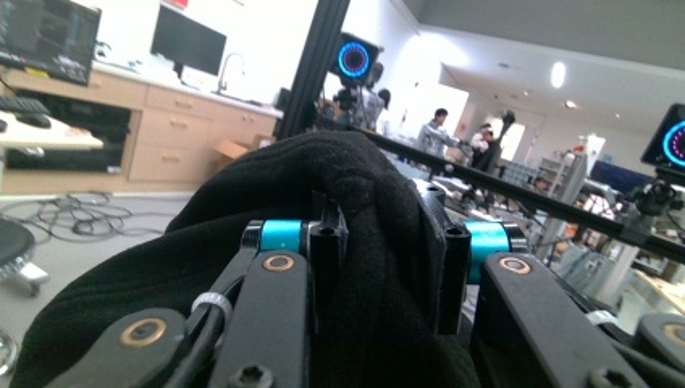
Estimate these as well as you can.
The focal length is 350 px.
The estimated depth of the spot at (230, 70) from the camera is 3.160 meters.
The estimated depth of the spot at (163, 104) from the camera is 2.479 meters.
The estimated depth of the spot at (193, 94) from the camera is 2.631 meters.
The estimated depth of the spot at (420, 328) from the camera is 0.086 meters.
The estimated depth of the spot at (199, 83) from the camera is 2.960 meters.
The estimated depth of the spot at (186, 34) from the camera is 2.726 meters.
